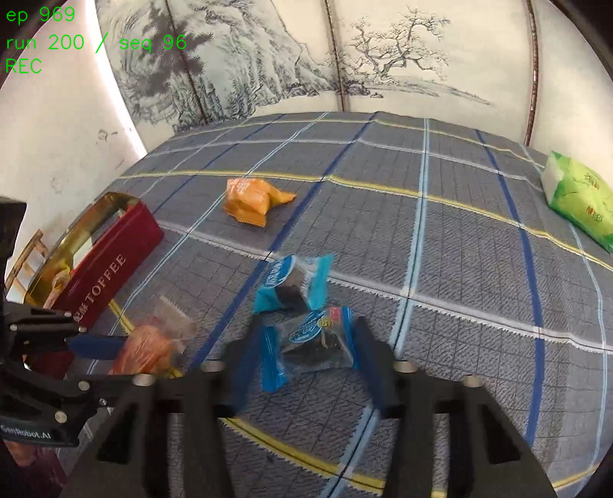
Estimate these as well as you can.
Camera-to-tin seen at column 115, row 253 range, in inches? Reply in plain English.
It's 6.8 in away.
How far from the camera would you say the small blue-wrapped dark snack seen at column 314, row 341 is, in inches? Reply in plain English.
Roughly 4.0 in.
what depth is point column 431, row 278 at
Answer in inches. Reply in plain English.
Close to 5.5 in.
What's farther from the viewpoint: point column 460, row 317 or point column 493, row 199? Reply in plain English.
I'd go with point column 493, row 199.
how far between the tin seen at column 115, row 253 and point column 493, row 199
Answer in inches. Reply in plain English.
Close to 15.0 in.
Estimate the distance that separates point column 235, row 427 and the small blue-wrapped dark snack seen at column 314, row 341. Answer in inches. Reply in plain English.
About 2.7 in, straight-line.
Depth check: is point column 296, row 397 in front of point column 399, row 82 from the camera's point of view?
yes
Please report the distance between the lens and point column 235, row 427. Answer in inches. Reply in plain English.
Its depth is about 3.9 in.
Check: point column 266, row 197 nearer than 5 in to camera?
no
